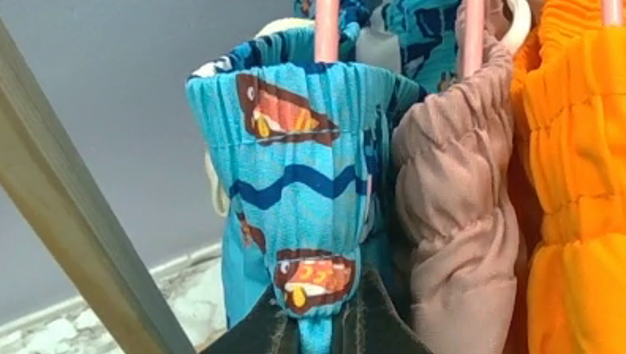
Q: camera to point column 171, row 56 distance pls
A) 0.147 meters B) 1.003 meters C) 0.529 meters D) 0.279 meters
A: C)
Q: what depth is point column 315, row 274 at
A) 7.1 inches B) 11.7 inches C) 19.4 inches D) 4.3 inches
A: D)
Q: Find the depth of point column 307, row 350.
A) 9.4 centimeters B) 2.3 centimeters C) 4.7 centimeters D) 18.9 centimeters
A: A)
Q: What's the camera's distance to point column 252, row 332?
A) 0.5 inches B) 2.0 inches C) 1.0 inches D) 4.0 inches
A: D)
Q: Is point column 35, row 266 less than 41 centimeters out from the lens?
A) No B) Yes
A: A)
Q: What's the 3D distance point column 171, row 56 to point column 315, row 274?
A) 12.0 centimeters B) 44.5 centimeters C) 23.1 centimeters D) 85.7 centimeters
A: B)
